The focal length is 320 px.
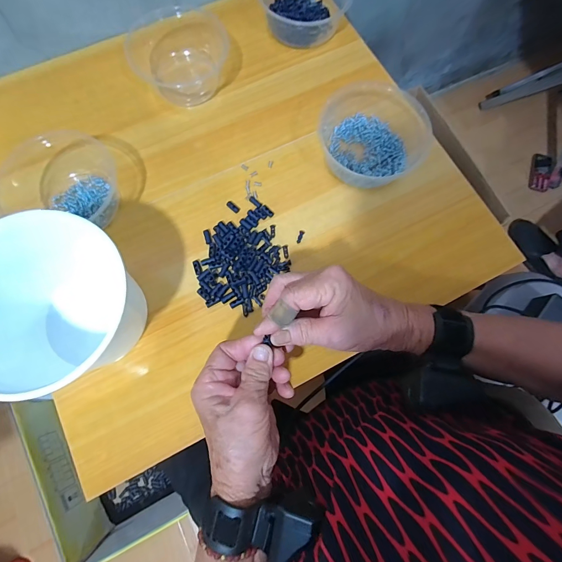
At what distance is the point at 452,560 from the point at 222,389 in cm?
19.1

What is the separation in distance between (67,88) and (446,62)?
1078mm

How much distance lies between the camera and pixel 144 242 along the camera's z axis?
0.420 m

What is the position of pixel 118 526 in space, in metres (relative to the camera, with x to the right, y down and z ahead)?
(-0.377, 0.569, 0.741)

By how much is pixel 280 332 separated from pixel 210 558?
0.183 metres

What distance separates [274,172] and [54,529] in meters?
0.793

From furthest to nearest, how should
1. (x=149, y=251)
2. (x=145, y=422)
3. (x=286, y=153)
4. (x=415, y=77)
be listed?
(x=415, y=77), (x=286, y=153), (x=149, y=251), (x=145, y=422)

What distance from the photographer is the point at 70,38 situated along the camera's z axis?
0.480 metres

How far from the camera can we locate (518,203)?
40.93 inches

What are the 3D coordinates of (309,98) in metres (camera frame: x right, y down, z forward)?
(0.044, -0.279, 0.490)

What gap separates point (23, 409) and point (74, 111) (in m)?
0.605

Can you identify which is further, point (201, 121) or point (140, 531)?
point (140, 531)

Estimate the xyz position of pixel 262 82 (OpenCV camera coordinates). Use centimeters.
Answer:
(-2.9, -30.5, 49.3)

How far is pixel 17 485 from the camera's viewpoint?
802 mm

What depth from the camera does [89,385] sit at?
372 mm

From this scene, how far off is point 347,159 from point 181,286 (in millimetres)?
284

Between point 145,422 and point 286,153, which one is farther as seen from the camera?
point 286,153

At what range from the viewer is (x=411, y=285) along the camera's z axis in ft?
1.345

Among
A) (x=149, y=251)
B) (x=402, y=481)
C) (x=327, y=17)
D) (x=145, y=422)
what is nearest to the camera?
(x=402, y=481)

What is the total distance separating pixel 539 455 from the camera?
0.760 ft

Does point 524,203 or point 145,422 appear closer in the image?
point 145,422

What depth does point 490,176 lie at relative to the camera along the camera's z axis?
3.578 feet

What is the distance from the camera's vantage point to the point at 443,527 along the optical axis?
0.663 ft
